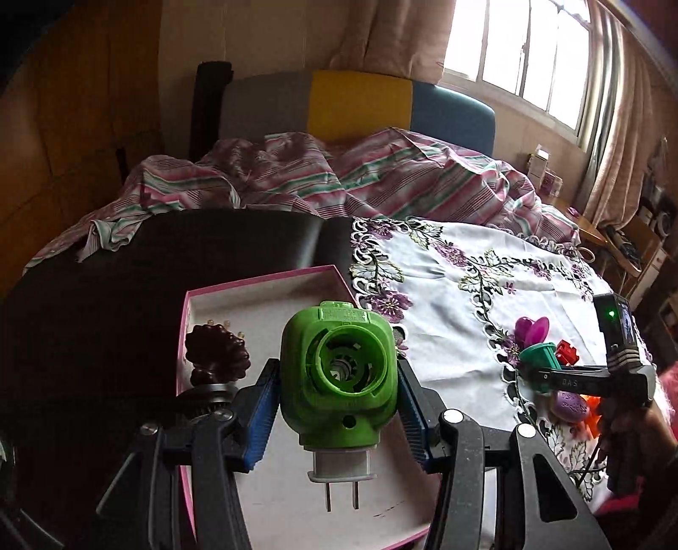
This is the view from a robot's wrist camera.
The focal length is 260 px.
How far away does the point at (160,257) sit from the point where this was shot?
=> Around 15.0 inches.
What's the camera's distance to the point at (472,245)?
=> Around 18.5 inches.
Which is the more distant of the point at (307,233) and the point at (490,113)?
=> The point at (490,113).
Is the point at (188,192) further back in the scene than the point at (271,119)?
=> No.
